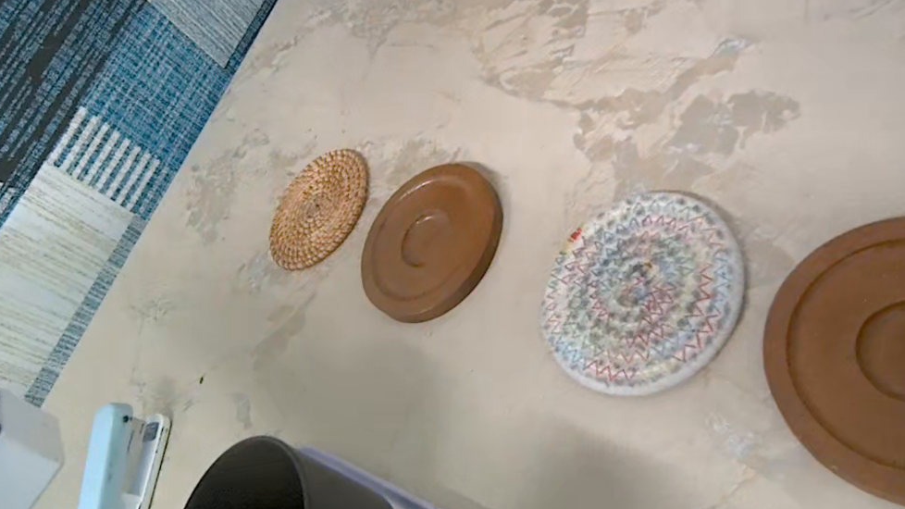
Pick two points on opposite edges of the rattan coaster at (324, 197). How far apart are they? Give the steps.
Actual span ≈ 10.8 cm
Edge pixels: (279, 265), (359, 153)
Apparent span = sqrt((359 - 279)^2 + (265 - 153)^2) = 138 px
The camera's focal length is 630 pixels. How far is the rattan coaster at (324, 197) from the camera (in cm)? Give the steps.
Distance from the camera = focal length * actual span / apparent span = 630 * 10.8 / 138 = 49.3 cm
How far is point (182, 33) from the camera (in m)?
0.775
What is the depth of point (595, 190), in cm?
37.4
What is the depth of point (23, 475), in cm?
18.0
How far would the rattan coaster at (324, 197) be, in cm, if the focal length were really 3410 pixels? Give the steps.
Distance from the camera = focal length * actual span / apparent span = 3410 * 10.8 / 138 = 266.9 cm
